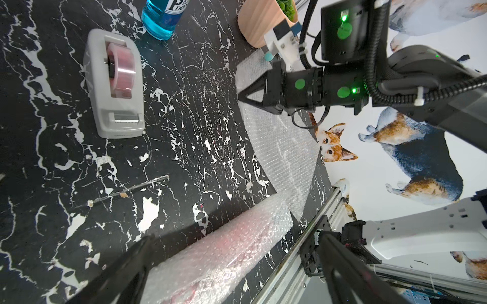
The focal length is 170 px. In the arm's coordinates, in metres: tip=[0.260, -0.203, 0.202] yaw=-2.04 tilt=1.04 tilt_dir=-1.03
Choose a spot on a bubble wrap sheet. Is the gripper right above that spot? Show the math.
Bubble wrap sheet: at (198, 277)
Spot straight below the gripper: (142, 227)
Gap right in the image ≈ 0.056 m
Gap up in the image ≈ -0.052 m
Image right, in the arm's axes = (cos(yaw), sin(yaw)) = (cos(-2.04), sin(-2.04)) = (-0.452, -0.892)
Image up, in the arm's axes = (-sin(yaw), cos(yaw)) = (0.892, -0.452)
Move = gap right × image right + gap up × image up = 0.056 × (-0.452, -0.892) + (-0.052) × (0.892, -0.452) = (-0.072, -0.026) m
Target = tip + move = (0.260, -0.203) + (-0.072, -0.026) = (0.188, -0.229) m
Length of the move = √((-0.072)² + (-0.026)²) = 0.077 m
Lined up (within 0.02 m)? 0.077 ≥ 0.02, so no
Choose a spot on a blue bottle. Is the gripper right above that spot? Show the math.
Blue bottle: at (161, 12)
Spot straight below the gripper: (142, 227)
Gap right in the image ≈ -0.038 m, ignoring height (the point only appears right of the landing spot because of the viewpoint)
Gap up in the image ≈ 0.287 m
Image right, in the arm's axes = (cos(yaw), sin(yaw)) = (cos(-2.04), sin(-2.04)) = (-0.452, -0.892)
Image up, in the arm's axes = (-sin(yaw), cos(yaw)) = (0.892, -0.452)
Move = gap right × image right + gap up × image up = -0.038 × (-0.452, -0.892) + 0.287 × (0.892, -0.452) = (0.273, -0.096) m
Target = tip + move = (0.260, -0.203) + (0.273, -0.096) = (0.533, -0.299) m
Length of the move = √(0.273² + (-0.096)²) = 0.289 m
Lined up (within 0.02 m)? 0.289 ≥ 0.02, so no
